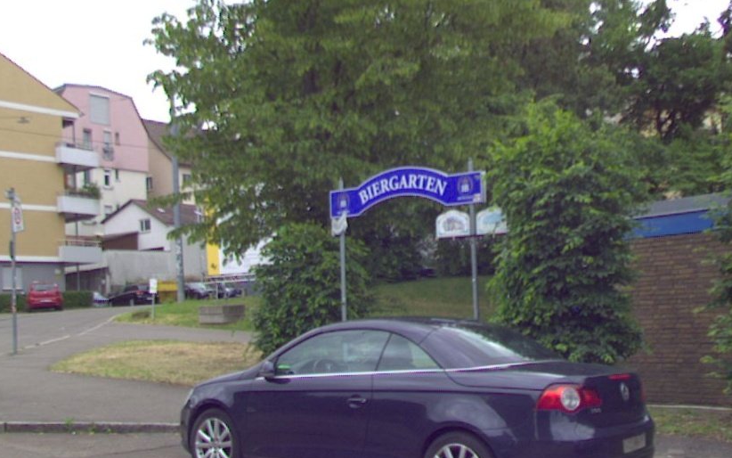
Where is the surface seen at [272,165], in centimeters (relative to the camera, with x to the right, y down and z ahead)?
(-150, -97, 1429)

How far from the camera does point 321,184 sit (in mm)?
14063

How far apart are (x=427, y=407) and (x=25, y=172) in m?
48.1

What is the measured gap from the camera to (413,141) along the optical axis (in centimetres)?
1569

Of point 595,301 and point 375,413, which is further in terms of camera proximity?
point 595,301

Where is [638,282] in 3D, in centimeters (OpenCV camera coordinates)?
(308, 59, 997)

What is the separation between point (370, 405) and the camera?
6.58m

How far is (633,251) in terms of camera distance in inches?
394

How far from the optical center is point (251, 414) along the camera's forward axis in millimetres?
7270

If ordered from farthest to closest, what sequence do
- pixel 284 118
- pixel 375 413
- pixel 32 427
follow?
pixel 284 118 > pixel 32 427 > pixel 375 413

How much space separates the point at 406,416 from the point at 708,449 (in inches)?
141

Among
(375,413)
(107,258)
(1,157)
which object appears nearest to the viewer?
(375,413)

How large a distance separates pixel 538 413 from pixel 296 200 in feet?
31.3

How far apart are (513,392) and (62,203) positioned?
48642 millimetres

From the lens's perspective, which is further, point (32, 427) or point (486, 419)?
point (32, 427)

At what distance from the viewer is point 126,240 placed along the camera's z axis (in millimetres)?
67381

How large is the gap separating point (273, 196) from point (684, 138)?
1176 inches

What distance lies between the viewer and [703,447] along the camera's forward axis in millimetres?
8644

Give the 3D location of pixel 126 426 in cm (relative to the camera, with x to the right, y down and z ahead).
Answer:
(-296, 238, 1093)

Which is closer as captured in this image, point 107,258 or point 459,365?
point 459,365

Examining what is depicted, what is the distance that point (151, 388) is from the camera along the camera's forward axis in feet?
46.5

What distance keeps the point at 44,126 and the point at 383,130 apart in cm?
4183

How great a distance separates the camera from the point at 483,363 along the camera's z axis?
617 centimetres
